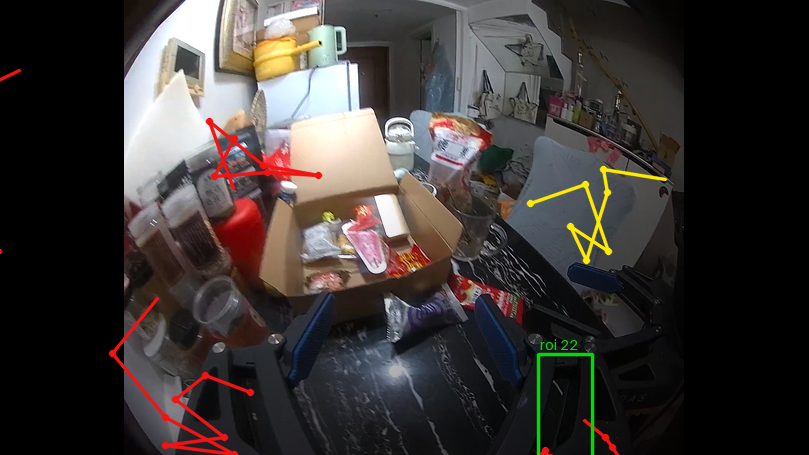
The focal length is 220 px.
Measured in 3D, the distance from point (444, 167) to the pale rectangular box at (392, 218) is 182mm.
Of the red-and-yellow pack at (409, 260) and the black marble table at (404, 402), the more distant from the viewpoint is the red-and-yellow pack.
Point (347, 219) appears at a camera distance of 459mm.
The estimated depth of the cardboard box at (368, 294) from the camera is 268mm.
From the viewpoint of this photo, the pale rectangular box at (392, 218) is 423mm away.
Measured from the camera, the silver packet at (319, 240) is 375mm away.
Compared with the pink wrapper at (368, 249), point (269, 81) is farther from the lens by 308mm.
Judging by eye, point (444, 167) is 478mm from the camera.
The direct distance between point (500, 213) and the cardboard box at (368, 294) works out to 1464mm.
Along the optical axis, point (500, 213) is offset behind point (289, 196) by 1098mm.
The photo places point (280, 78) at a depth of 681mm.
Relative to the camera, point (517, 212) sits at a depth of 741mm.
